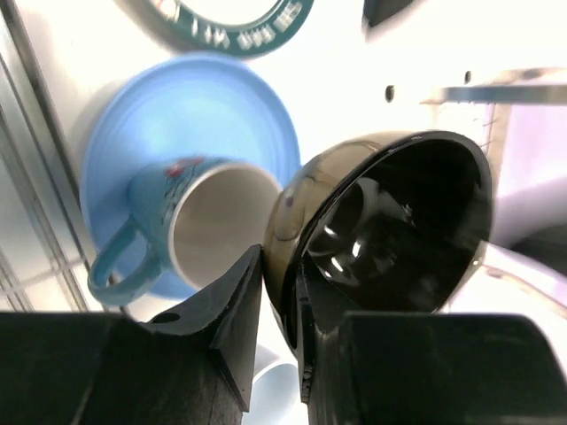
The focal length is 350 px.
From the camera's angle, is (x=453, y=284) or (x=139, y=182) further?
(x=139, y=182)

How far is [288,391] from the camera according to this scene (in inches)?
12.92

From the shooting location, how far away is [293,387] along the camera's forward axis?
1.068ft

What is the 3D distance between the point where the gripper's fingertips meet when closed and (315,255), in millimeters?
37

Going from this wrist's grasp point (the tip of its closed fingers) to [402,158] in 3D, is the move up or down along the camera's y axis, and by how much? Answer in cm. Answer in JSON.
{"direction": "up", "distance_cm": 4.2}

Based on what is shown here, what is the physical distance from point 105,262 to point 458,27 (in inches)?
24.64

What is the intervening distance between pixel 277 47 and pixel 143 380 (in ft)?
1.029

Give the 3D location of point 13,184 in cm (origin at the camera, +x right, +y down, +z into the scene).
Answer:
(-17.2, -1.6, 21.4)

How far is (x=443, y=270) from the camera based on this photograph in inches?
6.86

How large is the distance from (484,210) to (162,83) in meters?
0.225

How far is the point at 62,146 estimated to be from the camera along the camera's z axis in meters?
0.228

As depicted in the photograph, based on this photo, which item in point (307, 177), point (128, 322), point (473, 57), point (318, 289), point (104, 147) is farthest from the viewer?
point (473, 57)

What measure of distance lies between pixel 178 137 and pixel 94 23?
0.300 ft

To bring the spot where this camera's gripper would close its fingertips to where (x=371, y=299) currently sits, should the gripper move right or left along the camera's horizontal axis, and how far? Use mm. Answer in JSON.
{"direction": "right", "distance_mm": 47}

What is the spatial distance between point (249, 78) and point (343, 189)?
0.211 metres

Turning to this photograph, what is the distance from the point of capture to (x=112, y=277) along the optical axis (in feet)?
0.804

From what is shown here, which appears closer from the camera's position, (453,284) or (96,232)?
(453,284)

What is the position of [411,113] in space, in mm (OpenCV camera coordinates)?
(168, -135, 483)

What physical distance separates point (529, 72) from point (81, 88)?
28.65 inches

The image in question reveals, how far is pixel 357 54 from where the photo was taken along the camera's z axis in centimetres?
41.1

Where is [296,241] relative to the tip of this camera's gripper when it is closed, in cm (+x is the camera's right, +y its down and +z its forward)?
(0.7, -0.8, -3.5)

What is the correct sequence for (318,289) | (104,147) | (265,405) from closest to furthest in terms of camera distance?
1. (318,289)
2. (104,147)
3. (265,405)

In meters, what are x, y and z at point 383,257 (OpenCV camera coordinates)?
(0.050, 0.025, 0.188)

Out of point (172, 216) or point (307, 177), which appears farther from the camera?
point (172, 216)

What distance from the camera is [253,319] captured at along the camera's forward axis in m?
0.106

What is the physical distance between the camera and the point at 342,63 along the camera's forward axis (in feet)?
1.304

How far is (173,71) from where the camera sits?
0.250 metres
